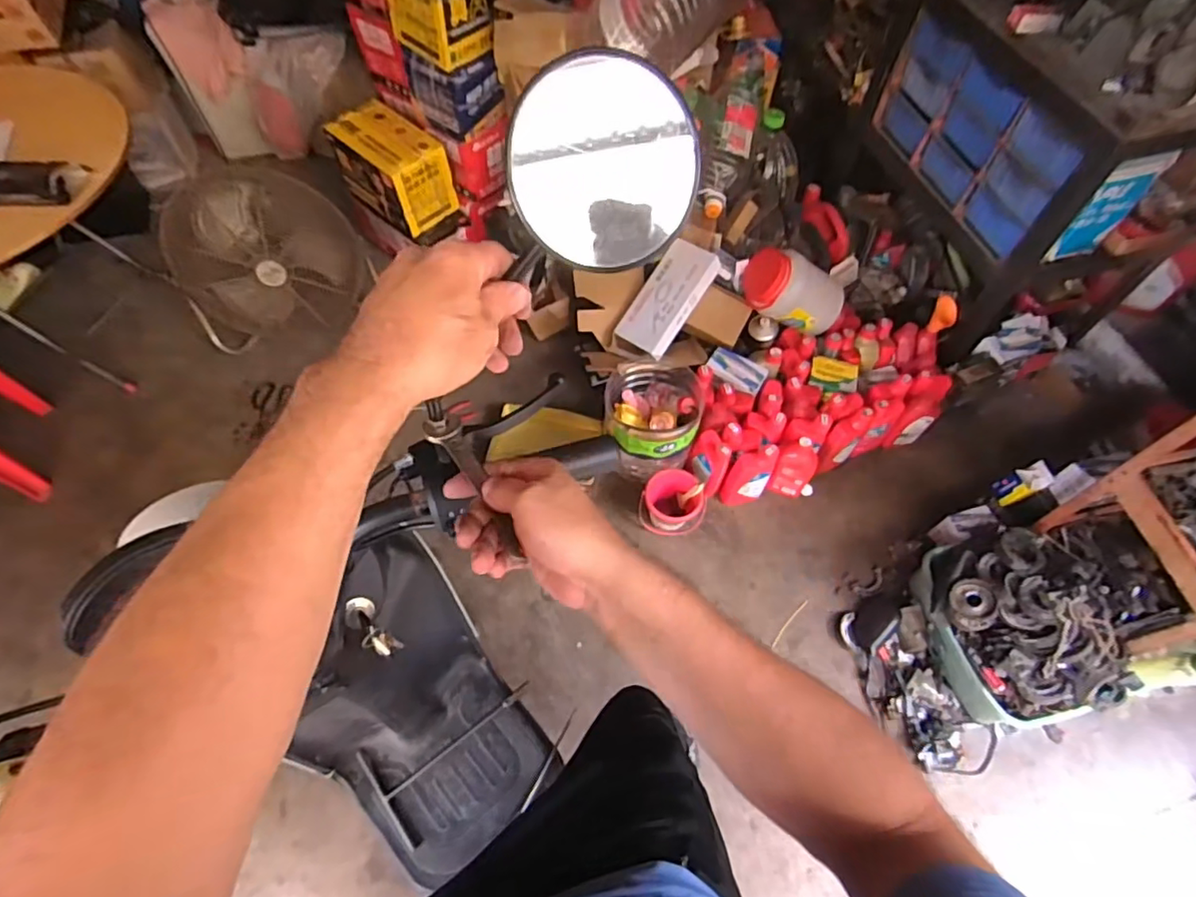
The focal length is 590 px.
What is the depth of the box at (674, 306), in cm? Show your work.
Endpoints: (701, 247), (635, 348)
Actual span ≈ 34.0 cm
Span in pixels = √((701 − 635)² + (348 − 247)²) = 121 px
Depth = focal length × actual span ÷ span in pixels = 590 × 34.0 ÷ 121 = 165.8 cm
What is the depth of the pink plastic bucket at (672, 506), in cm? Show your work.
Endpoints: (672, 468), (672, 535)
Actual span ≈ 18.5 cm
Span in pixels = 535 − 468 = 67 px
Depth = focal length × actual span ÷ span in pixels = 590 × 18.5 ÷ 67 = 162.9 cm
